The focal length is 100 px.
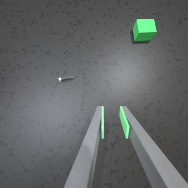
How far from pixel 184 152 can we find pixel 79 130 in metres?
0.162

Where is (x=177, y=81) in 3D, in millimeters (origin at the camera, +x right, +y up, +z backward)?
(145, 22, -154)

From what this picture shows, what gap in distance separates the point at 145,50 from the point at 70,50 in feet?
0.437

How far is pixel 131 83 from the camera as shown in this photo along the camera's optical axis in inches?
6.21

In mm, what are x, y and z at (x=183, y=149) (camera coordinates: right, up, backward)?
(137, -85, -136)

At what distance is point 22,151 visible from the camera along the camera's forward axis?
0.489 ft

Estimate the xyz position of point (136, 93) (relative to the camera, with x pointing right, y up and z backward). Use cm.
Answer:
(7.1, 0.2, -15.5)

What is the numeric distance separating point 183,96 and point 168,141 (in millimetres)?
79

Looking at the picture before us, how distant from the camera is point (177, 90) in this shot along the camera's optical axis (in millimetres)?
152

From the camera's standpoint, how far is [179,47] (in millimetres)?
165

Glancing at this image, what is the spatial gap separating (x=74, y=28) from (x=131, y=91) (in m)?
0.152

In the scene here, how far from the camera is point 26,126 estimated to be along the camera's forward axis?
155mm

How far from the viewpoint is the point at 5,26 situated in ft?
0.615

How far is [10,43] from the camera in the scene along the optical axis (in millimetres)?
181

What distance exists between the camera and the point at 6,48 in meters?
0.180

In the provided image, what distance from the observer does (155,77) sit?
0.517 feet

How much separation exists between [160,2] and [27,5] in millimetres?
258
